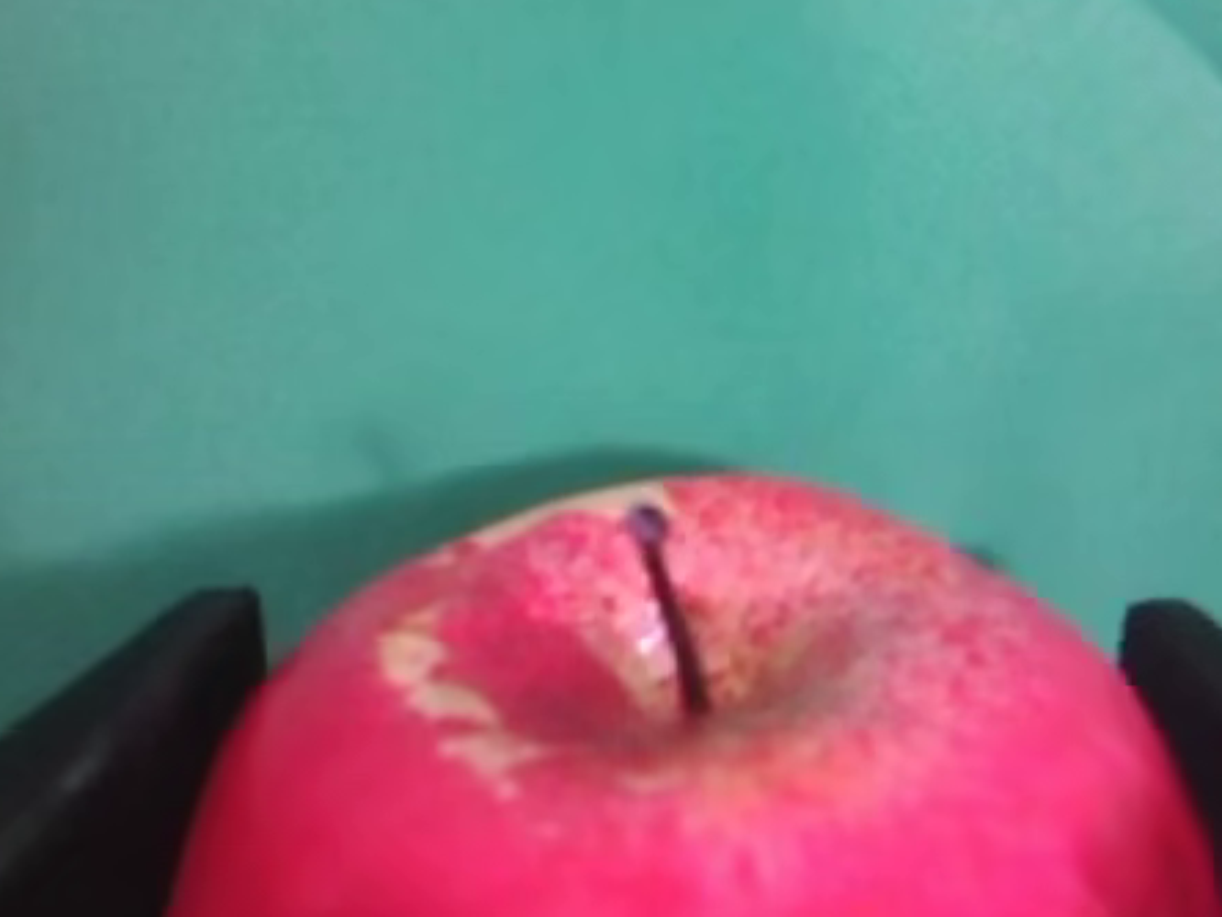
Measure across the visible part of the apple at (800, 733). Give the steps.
True size ≈ 6.4 cm
Edges: (232, 733), (1157, 733)
Apparent size = 1157 - 232 = 925 px
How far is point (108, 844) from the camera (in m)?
0.090
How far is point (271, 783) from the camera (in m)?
0.088
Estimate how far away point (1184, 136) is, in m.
0.123
